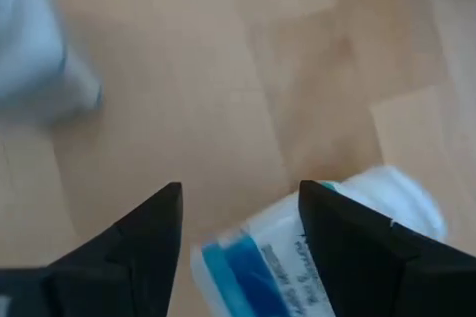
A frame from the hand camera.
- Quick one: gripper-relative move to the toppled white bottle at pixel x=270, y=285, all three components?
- 0.3 inches to the right, 1.0 inches down and 0.5 inches back in the hand's frame.
